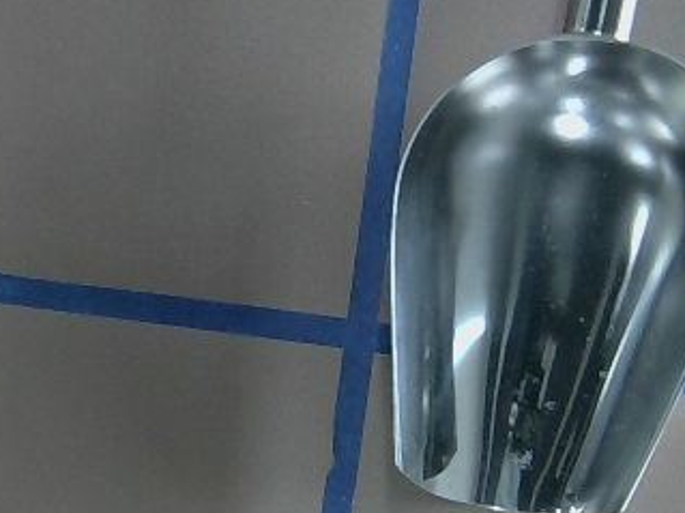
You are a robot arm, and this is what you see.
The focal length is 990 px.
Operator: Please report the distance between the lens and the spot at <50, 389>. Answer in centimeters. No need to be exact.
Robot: Roughly 33 cm from the viewpoint.
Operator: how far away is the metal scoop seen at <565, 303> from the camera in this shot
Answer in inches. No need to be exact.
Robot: Looks like 12 in.
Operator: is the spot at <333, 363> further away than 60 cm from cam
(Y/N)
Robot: N
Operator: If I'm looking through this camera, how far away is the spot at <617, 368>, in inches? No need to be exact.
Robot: Its depth is about 12 in.
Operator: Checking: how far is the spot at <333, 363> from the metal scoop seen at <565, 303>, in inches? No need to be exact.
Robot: It comes to 3 in.
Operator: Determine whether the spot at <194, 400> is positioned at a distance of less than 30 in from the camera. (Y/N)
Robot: Y
